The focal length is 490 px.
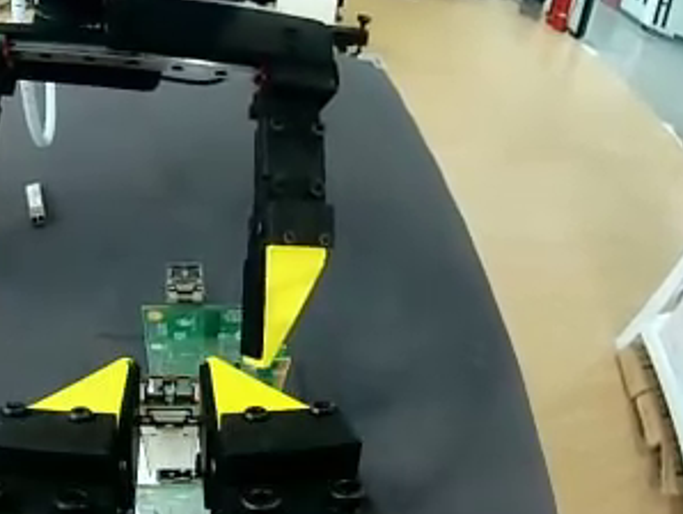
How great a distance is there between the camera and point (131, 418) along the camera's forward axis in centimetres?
8.8

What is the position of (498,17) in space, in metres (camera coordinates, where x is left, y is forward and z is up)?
(-1.365, 3.382, 1.774)

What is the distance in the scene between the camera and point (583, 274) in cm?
157.8

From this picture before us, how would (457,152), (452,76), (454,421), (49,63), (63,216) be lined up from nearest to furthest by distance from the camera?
(49,63) < (454,421) < (63,216) < (457,152) < (452,76)

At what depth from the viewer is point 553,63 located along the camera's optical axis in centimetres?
290.6

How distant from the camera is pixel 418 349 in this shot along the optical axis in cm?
37.4

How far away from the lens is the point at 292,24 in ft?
0.48

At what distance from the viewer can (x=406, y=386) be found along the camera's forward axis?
13.81 inches

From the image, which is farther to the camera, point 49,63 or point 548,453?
point 548,453

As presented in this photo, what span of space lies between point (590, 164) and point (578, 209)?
42.9 centimetres

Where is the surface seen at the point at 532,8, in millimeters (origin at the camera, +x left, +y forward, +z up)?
(-1852, 3669, 2031)

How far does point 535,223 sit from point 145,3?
5.814ft

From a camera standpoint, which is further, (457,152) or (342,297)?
(457,152)

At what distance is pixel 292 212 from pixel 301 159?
1.9 centimetres

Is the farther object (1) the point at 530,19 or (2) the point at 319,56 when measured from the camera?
(1) the point at 530,19

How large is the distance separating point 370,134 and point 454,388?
0.32m

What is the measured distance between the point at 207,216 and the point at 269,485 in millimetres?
377

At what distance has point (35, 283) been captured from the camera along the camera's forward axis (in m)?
0.34

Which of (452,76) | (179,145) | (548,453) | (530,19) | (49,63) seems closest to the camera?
(49,63)

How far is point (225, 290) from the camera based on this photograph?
0.38 metres

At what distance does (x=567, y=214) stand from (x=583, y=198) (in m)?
0.19

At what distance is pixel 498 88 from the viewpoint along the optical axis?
2437 mm

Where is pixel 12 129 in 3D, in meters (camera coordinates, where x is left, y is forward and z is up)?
(0.379, 0.457, 0.146)
